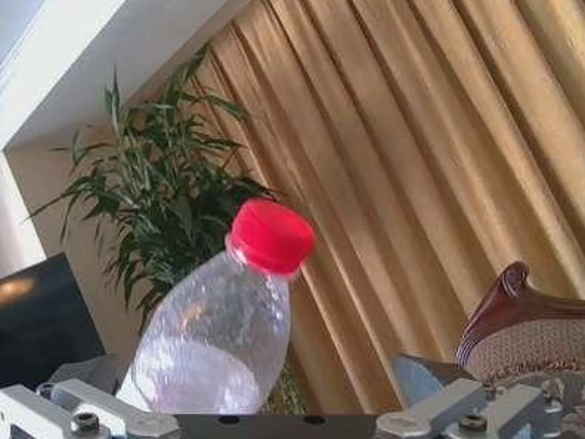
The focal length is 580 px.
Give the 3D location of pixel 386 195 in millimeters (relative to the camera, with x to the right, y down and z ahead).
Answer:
(386, -98, 2481)

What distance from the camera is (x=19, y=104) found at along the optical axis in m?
2.481

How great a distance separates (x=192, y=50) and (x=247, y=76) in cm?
28.8

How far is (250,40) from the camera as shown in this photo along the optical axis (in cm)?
270.9

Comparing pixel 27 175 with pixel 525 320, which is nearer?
pixel 525 320

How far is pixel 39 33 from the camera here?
2284mm

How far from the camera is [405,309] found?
8.320 ft

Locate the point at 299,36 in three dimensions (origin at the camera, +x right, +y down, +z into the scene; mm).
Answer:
(25, -802, 2561)

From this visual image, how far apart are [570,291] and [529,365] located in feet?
2.387

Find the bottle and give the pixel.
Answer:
(220,324)

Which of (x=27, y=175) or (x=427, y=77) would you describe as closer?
(x=427, y=77)

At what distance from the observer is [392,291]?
2.552 metres

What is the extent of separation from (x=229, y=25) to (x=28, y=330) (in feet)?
5.425

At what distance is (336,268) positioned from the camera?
8.745ft

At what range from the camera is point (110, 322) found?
272.1cm

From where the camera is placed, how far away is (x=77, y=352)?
2277 mm

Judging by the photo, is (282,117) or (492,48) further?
(282,117)

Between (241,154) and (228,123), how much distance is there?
17.3cm
